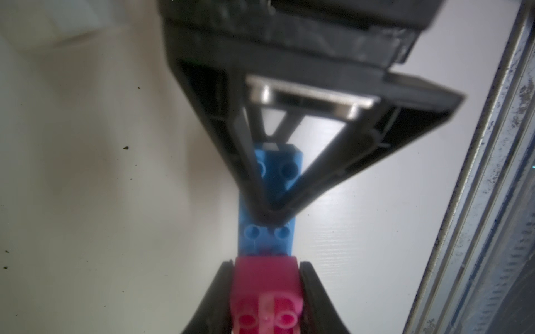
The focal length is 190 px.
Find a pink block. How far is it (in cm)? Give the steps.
Pixel: (266, 292)
Opposite edges: (230, 295), (302, 295)
Apparent size = 302 - 230 = 72 px
Physical size: about 2.9 cm
Depth = focal length * physical size / apparent size = 190 * 2.9 / 72 = 7.7 cm
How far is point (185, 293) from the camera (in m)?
0.20
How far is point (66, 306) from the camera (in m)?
0.19
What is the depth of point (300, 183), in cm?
7.7
